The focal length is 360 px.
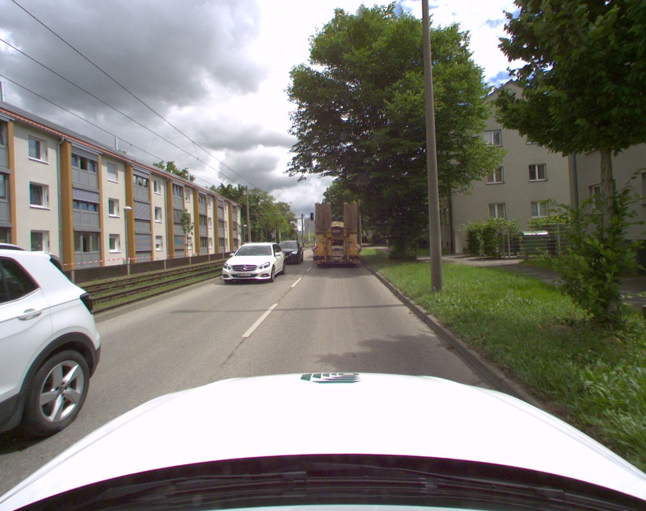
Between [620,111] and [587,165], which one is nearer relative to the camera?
[620,111]

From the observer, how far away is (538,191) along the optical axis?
24.6m

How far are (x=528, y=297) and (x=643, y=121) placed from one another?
3.91m

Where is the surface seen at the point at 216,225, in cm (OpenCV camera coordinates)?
(-1461, -403, 4852)

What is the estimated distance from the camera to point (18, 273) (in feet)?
9.24

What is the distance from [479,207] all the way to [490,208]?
0.83 metres

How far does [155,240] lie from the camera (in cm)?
3298

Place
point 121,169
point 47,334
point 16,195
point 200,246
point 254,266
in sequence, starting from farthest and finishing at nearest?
point 200,246 → point 121,169 → point 16,195 → point 254,266 → point 47,334

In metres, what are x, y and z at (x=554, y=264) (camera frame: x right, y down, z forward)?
(2.92, 0.11, 4.49)

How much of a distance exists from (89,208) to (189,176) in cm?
4344

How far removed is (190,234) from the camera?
4067 cm

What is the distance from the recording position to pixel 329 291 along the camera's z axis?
35.1ft

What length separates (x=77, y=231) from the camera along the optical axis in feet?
73.1

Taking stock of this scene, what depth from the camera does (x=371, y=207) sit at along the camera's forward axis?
20.5m

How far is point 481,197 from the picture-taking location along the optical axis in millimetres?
25131

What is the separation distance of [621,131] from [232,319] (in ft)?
21.7

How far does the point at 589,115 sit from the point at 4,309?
5.87 meters

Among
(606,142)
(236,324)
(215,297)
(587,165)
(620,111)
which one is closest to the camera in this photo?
(620,111)

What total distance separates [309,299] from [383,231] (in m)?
11.0

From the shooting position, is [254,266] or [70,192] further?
[70,192]

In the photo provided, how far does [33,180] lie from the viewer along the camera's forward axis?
64.9 feet

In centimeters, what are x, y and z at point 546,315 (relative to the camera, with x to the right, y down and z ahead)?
(321, 84, 514)

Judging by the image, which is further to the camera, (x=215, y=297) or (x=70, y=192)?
(x=70, y=192)
